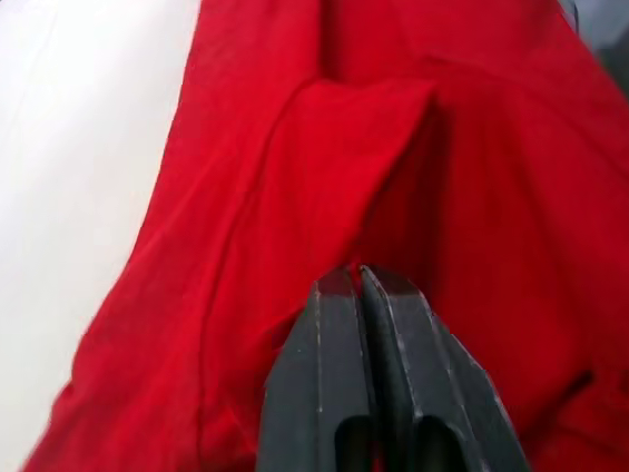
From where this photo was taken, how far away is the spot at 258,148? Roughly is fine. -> Approx. 16 cm.
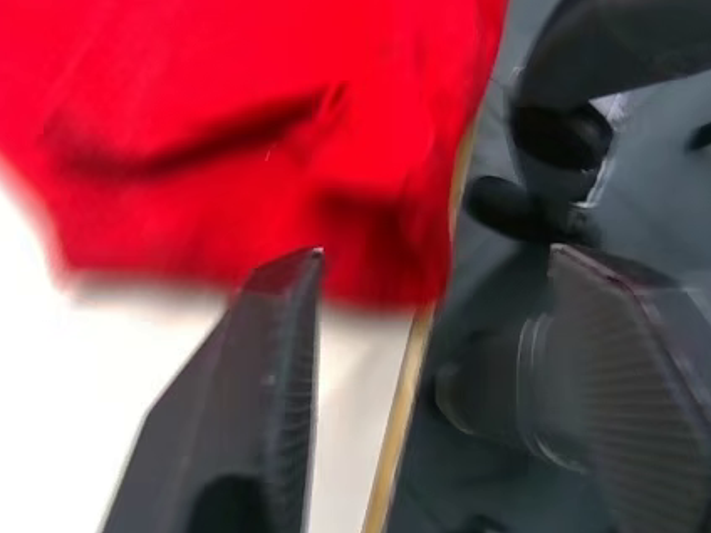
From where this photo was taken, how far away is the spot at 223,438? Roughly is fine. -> Approx. 6 cm.
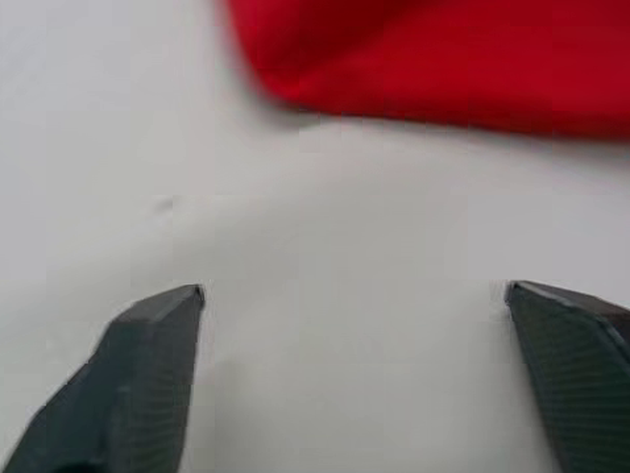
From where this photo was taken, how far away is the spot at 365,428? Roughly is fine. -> Approx. 10 cm.
